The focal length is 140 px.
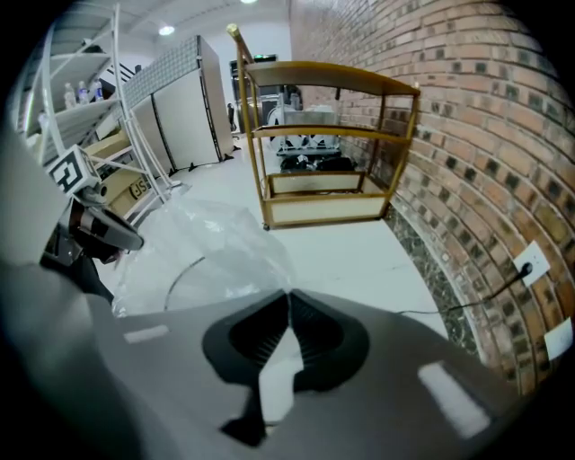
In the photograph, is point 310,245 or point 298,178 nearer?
point 310,245

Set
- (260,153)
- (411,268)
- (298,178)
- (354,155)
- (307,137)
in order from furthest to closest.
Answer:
(307,137) → (354,155) → (298,178) → (260,153) → (411,268)

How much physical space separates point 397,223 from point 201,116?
2.222 meters

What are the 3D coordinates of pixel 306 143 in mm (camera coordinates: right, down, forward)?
(162, -791, 1186)

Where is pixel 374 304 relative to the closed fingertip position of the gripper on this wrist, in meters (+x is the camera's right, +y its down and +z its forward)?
(0.307, 0.227, 0.293)

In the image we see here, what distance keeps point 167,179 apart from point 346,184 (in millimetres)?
1531

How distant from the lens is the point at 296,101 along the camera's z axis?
2516 mm

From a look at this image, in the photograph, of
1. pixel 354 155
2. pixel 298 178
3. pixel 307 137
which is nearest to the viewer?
pixel 298 178

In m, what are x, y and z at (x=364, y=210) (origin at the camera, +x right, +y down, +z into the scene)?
(0.376, -0.075, 0.636)

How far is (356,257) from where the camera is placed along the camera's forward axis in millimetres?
549

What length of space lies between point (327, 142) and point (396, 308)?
1364 mm

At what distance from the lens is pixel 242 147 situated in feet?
7.628

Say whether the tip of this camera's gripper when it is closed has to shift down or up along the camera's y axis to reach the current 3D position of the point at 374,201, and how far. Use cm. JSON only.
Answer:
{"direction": "up", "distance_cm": 17.1}

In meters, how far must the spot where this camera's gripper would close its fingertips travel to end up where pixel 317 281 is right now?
0.426

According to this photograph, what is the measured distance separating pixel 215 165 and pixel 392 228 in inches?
79.70

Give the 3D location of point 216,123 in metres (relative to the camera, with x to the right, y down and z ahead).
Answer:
(-0.980, -1.373, 1.443)

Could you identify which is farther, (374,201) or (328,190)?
(328,190)

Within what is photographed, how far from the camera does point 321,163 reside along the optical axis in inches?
39.58

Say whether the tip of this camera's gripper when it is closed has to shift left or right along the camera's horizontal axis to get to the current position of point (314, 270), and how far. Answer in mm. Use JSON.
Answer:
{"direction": "right", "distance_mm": 102}

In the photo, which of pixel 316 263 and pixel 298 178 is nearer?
pixel 316 263

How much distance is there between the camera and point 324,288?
1.518 feet

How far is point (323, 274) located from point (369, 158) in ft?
2.624

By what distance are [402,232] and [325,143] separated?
1.054 metres

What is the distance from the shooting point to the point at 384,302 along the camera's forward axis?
1.303 ft

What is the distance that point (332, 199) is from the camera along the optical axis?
1.902 feet

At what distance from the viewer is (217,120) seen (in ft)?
4.790

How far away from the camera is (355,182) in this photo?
827 mm
